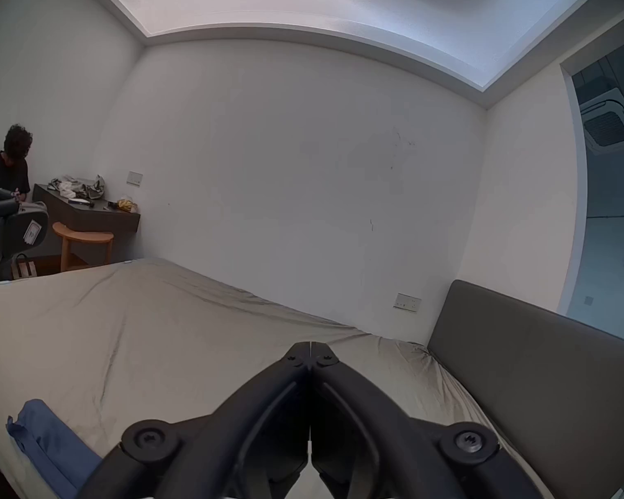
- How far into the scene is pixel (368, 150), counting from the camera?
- Approx. 1.36 meters.
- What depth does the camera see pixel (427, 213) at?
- Approx. 1.36 meters.
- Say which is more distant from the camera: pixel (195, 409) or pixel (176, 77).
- Pixel (176, 77).
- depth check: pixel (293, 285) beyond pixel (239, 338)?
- Yes.
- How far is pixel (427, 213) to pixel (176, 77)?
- Approx. 2.23 meters.
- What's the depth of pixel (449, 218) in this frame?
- Approx. 1.35 meters.
